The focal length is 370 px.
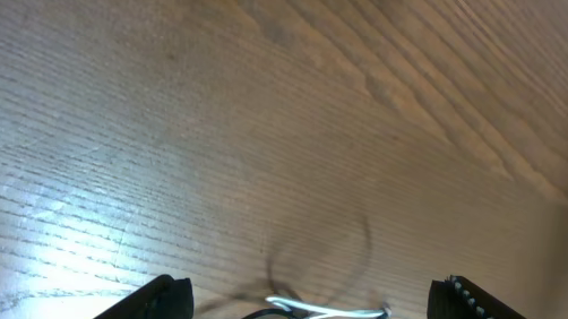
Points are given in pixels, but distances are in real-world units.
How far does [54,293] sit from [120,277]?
3.5 cm

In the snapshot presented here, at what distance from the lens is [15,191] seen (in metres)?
0.20

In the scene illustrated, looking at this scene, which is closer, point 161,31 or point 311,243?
point 161,31

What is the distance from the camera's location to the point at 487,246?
0.36 meters

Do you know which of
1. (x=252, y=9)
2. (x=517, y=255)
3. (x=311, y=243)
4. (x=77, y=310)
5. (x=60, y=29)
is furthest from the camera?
(x=517, y=255)

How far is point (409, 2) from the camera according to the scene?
240mm

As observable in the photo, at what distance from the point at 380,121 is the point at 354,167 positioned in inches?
1.53

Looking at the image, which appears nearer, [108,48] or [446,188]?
[108,48]

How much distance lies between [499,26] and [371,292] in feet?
0.80

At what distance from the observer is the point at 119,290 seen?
0.24 metres

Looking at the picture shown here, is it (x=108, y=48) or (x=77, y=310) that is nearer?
(x=108, y=48)

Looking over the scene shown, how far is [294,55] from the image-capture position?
8.91 inches

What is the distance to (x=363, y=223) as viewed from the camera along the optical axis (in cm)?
29.2

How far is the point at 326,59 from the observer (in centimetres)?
23.4

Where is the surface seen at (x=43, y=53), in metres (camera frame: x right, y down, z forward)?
(-0.114, -0.050, 0.184)

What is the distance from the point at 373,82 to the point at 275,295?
0.581 feet

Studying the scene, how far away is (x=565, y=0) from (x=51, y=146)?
385 mm

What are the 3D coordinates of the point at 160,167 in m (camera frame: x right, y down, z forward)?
(-0.072, 0.005, 0.222)

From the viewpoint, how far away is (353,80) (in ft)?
0.81

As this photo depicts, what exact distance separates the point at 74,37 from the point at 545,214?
45.6 cm

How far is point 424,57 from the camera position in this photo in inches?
10.19

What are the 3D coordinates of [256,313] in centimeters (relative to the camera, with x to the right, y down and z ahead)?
(-2.1, 11.9, 28.3)

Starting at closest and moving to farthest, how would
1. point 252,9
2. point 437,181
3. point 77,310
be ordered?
point 252,9, point 77,310, point 437,181
